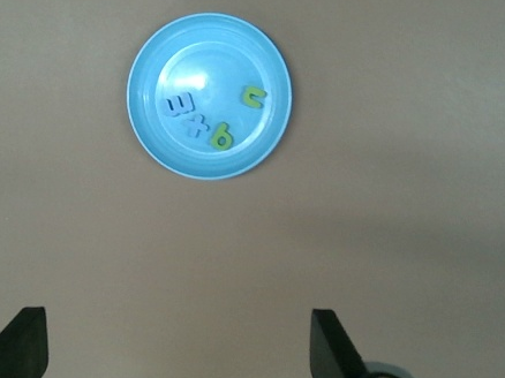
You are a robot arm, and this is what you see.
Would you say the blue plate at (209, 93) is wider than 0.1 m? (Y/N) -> Y
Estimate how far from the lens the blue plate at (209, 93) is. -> 560 mm
